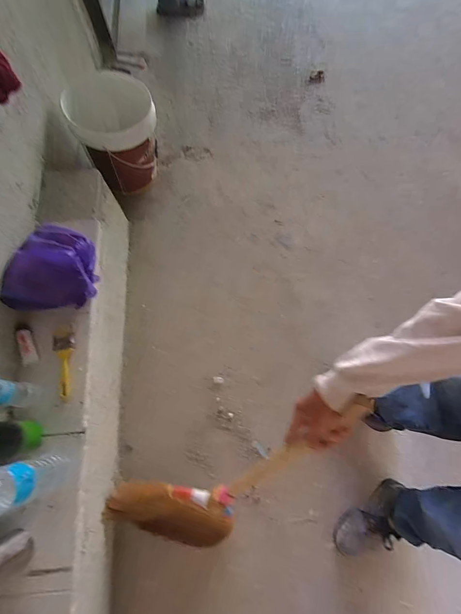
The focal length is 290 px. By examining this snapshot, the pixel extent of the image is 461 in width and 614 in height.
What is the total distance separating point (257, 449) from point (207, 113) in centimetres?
149.8

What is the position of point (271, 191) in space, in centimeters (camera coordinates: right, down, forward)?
(18.2, -51.0, 128.8)

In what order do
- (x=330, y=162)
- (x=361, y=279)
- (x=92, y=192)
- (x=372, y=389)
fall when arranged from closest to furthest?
(x=372, y=389)
(x=92, y=192)
(x=361, y=279)
(x=330, y=162)

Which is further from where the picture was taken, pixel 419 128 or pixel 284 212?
pixel 419 128

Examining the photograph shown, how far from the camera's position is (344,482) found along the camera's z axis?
0.905 metres

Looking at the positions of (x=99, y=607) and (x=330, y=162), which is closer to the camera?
(x=99, y=607)

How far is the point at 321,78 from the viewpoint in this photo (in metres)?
1.487

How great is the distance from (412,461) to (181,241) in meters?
1.097

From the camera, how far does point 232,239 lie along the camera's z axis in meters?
1.202

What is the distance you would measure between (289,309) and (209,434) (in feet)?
1.727

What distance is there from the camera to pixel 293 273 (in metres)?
1.143

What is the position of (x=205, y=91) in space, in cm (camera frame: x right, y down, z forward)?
(-12.5, -106.3, 144.5)

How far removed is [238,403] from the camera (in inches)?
38.52

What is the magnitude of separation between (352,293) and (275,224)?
41.6cm

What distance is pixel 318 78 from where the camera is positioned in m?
1.481

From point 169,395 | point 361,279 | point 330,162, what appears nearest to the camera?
point 169,395

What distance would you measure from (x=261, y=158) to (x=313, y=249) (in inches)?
20.24

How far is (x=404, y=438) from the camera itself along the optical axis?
0.936 metres

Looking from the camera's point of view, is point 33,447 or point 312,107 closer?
point 33,447

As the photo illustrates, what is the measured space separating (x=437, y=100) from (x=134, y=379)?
73.43 inches

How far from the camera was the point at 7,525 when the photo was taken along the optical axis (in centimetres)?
62.1

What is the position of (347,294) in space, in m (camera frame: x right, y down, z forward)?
(0.446, -0.047, 1.118)

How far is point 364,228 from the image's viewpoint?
1226mm
